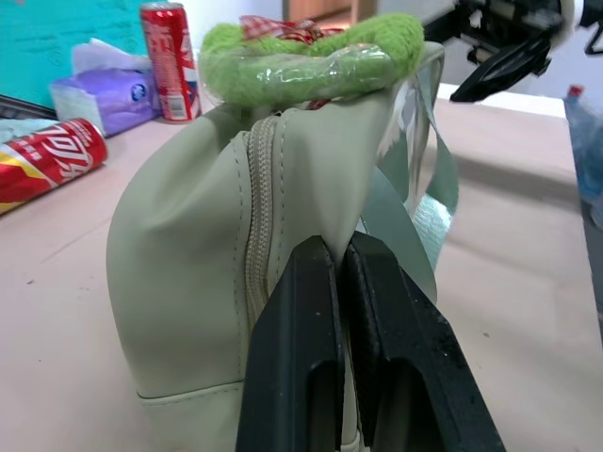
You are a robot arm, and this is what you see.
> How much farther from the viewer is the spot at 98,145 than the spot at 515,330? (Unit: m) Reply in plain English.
About 0.146 metres further away.
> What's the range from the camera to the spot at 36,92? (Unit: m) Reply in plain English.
0.472 metres or so.
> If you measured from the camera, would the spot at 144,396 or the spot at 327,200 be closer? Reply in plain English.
That's the spot at 327,200.
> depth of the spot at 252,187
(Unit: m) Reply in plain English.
Looks like 0.106 metres.
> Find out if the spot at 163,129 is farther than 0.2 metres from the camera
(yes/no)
yes
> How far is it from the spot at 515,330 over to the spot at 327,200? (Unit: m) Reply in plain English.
Around 0.204 metres.
